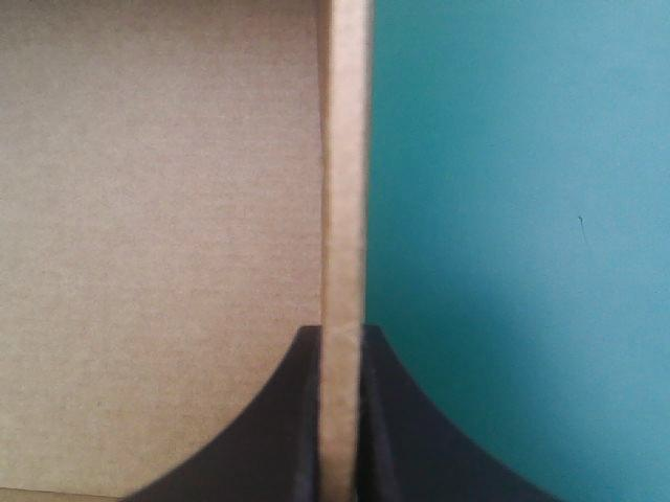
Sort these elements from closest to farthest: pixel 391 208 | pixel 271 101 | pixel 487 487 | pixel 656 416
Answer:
pixel 487 487 → pixel 271 101 → pixel 656 416 → pixel 391 208

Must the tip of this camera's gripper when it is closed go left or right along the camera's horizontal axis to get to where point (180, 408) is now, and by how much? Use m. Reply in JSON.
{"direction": "left", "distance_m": 0.052}

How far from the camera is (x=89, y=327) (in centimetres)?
17.6

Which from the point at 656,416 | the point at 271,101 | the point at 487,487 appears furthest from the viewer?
the point at 656,416

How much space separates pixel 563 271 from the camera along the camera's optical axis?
0.968 feet

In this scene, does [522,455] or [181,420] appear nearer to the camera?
[181,420]

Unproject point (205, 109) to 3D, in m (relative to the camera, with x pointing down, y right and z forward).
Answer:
(-0.039, -0.042, 0.172)

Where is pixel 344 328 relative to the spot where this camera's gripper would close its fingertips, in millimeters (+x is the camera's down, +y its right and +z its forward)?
(-16, 0, -42)

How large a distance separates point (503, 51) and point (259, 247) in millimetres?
278

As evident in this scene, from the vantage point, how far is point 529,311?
29.5cm

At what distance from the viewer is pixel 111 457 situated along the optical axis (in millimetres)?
176

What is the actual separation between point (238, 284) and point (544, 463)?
0.196 metres

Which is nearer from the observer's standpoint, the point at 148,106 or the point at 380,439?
the point at 380,439

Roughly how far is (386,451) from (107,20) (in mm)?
165

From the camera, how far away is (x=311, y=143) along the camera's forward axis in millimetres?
169

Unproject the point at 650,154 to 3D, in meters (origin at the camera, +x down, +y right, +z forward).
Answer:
(-0.042, 0.182, 0.300)

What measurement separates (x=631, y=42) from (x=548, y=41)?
0.051m

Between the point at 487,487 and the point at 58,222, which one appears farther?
the point at 58,222

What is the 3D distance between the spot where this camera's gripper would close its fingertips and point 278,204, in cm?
6.5

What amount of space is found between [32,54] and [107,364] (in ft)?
0.353

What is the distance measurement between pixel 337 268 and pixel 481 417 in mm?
242

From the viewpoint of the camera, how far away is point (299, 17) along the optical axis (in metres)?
0.168

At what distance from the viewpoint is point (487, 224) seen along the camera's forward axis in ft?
1.065

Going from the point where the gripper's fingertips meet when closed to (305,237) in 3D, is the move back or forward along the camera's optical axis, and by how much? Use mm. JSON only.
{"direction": "forward", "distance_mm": 46}

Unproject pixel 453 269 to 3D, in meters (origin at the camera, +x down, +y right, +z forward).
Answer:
(0.027, 0.075, 0.323)

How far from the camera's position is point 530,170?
32.6 cm

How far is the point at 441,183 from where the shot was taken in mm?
349
